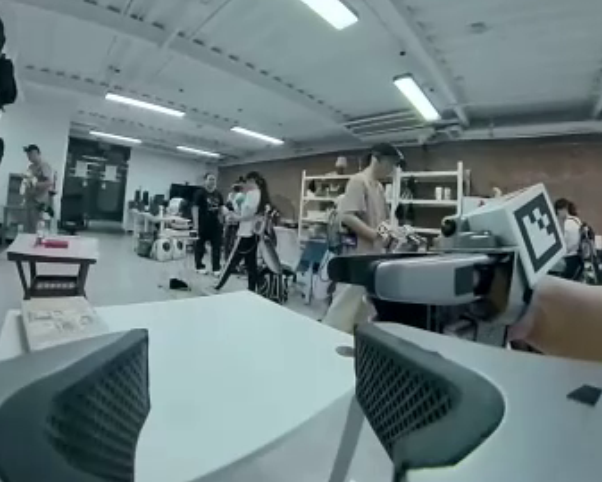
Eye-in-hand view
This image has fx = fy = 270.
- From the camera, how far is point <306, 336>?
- 72.4 cm.
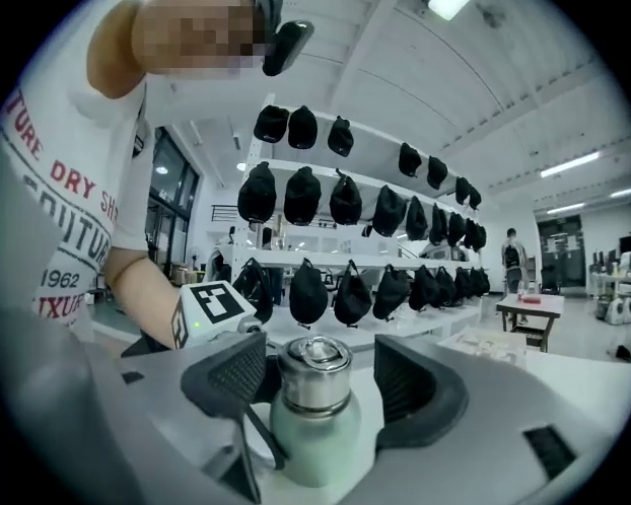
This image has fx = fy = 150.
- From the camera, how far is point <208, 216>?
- 545.5 cm.
